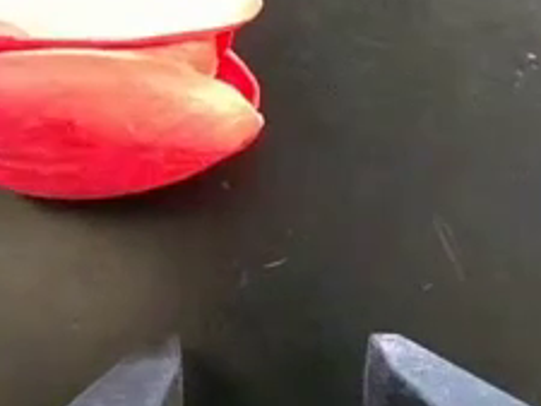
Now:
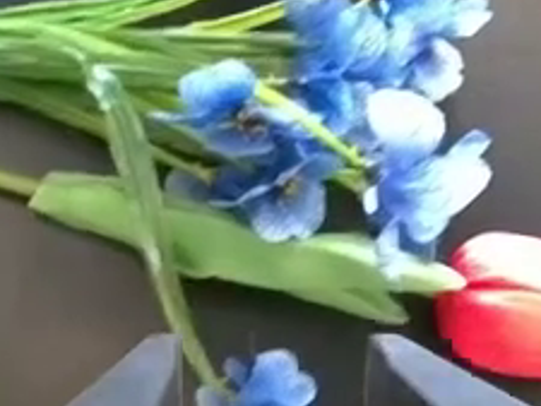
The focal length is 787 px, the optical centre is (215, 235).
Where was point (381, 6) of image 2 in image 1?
out of view
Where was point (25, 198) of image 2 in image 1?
out of view
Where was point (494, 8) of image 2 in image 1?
out of view
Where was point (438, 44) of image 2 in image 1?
out of view
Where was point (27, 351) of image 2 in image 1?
out of view
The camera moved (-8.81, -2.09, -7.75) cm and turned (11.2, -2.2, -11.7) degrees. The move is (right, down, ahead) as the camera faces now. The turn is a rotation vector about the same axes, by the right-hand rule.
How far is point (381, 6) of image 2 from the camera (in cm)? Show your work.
Same point in image 1: out of view, so can't triangulate
Depth by eye: about 21.3 cm
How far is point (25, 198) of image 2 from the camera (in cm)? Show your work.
Same point in image 1: out of view, so can't triangulate
Depth by eye: about 21.9 cm
